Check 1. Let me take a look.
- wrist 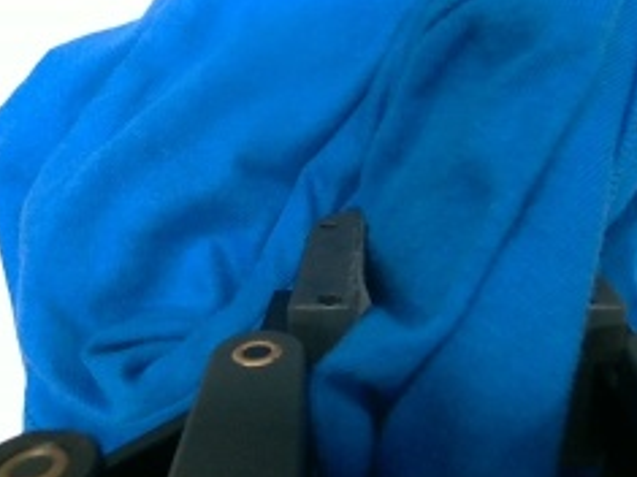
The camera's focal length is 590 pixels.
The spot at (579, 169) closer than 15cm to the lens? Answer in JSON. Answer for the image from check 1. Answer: {"answer": true}
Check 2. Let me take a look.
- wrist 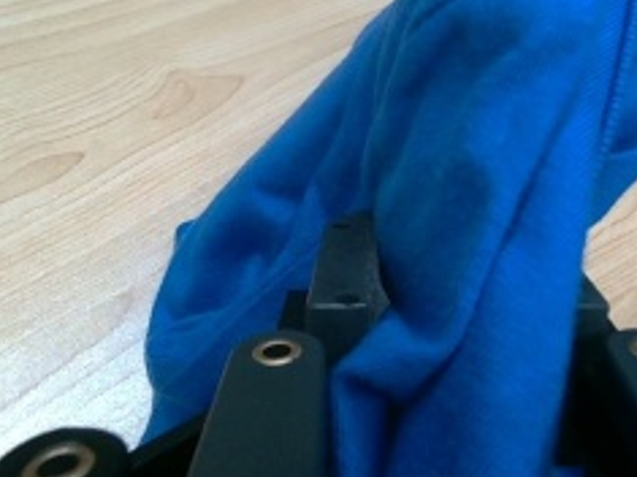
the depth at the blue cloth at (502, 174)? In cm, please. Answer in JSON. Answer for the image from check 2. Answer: {"answer_cm": 7}
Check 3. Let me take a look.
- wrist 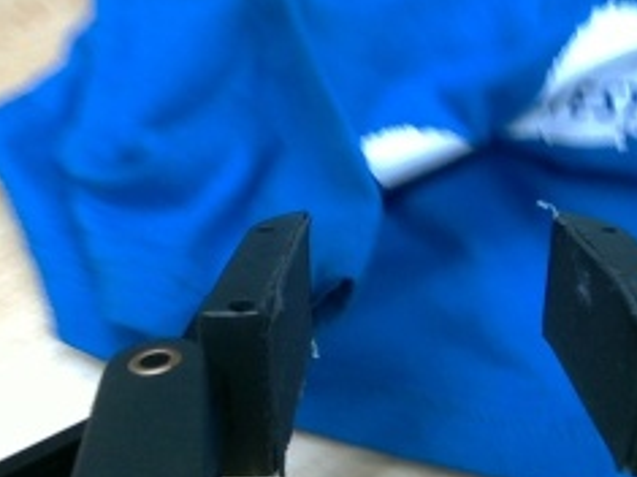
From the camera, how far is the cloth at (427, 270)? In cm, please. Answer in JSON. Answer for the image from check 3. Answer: {"answer_cm": 15}
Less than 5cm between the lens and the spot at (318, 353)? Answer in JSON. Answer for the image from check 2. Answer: {"answer": false}
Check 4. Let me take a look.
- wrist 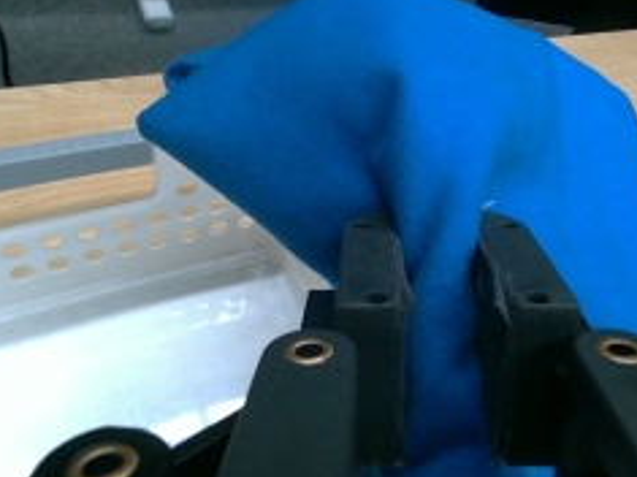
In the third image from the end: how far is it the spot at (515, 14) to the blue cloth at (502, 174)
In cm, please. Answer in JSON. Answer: {"answer_cm": 2}
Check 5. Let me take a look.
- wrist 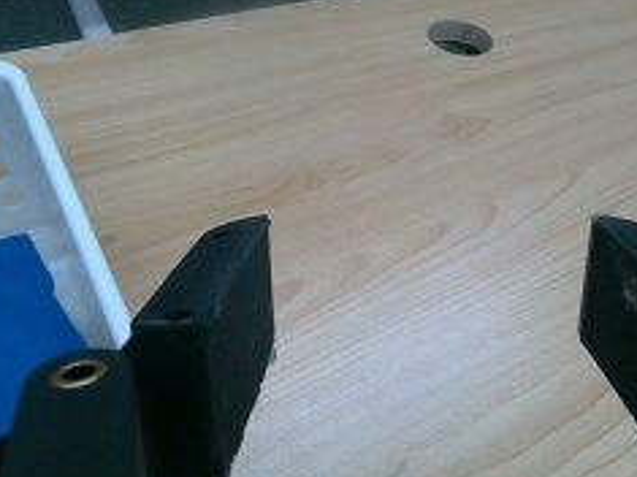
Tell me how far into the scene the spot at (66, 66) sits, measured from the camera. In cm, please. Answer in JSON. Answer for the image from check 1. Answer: {"answer_cm": 12}
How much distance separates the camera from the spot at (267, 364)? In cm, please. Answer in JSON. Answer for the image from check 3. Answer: {"answer_cm": 7}
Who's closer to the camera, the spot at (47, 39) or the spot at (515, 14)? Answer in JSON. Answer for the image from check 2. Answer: {"answer": "spot at (515, 14)"}
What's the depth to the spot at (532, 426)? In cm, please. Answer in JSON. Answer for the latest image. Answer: {"answer_cm": 23}
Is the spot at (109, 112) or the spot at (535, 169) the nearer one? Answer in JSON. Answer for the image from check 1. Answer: {"answer": "spot at (535, 169)"}
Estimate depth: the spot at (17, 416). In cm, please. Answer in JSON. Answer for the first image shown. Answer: {"answer_cm": 13}
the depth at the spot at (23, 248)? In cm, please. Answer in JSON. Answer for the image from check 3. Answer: {"answer_cm": 17}
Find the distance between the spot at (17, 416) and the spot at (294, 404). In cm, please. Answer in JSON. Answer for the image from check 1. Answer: {"answer_cm": 10}
